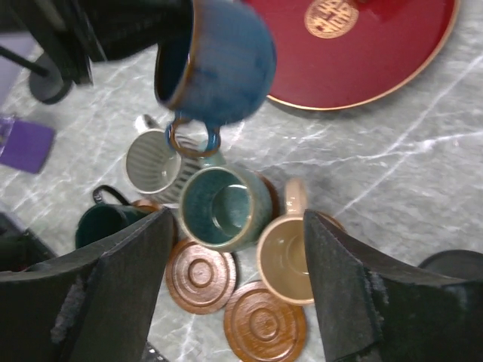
(1) Does the teal cup at (x=225, y=200) lie left or right of the jaws? Answer in a sentence.
Solution: The side of the gripper that the teal cup at (x=225, y=200) is on is the left.
(2) Does the coaster at (x=266, y=328) lie left or right of the jaws? Answer in a sentence.
Solution: The side of the gripper that the coaster at (x=266, y=328) is on is the right.
(3) Advance the TCP 25 cm along its approach direction: would it remain short of the teal cup at (x=225, y=200)?
Solution: no
(4) how far ahead along the gripper direction is the coaster at (x=266, y=328)
Answer in a sentence.
Solution: The gripper's remaining advance to be level with the coaster at (x=266, y=328) is 1.5 cm.
